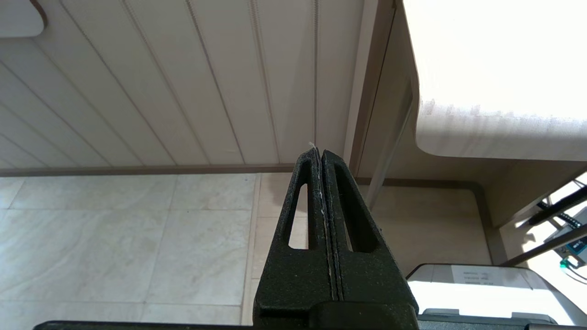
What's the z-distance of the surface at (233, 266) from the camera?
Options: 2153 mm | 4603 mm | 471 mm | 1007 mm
1007 mm
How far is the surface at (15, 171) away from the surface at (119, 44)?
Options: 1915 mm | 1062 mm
1062 mm
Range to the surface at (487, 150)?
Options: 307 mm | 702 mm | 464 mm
307 mm
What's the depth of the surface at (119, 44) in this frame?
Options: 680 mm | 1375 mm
680 mm
